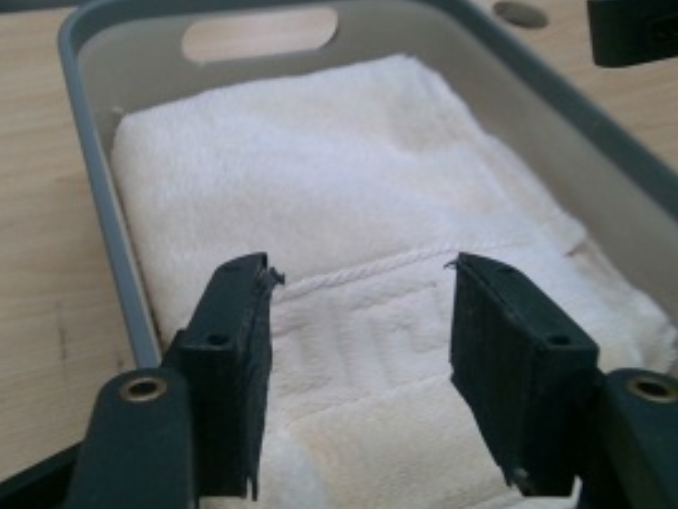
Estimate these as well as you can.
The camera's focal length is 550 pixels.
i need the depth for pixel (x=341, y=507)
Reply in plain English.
Looks like 14.9 centimeters.
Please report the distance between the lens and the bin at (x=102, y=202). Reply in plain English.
15.7 centimeters.
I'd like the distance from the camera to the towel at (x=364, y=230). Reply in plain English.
The camera is 19.4 centimeters from the towel at (x=364, y=230).
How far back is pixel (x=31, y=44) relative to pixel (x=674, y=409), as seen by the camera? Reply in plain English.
29.1 centimeters more distance.
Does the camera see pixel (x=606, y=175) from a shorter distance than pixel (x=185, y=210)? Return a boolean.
false
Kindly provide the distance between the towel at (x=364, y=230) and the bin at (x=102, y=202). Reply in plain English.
Estimated: 8.7 centimeters.
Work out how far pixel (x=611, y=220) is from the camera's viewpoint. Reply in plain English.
22.6 centimeters, roughly.
